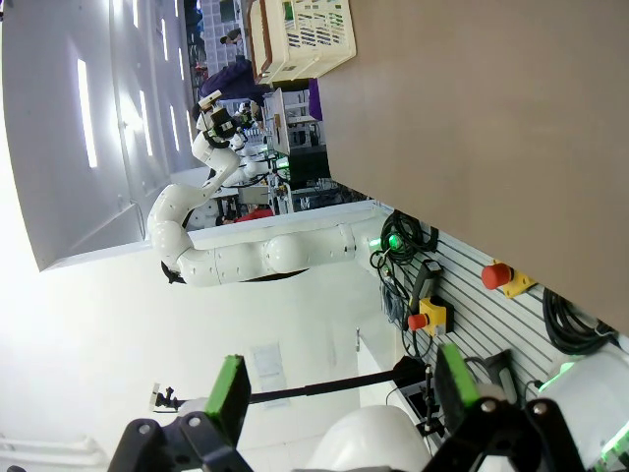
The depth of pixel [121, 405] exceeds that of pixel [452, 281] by 0.8 metres.
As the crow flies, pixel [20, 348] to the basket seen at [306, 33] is 2.0 metres.
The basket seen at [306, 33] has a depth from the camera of 0.7 metres.
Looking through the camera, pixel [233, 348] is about 1.5 metres away.
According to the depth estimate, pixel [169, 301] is 1.5 metres from the camera.
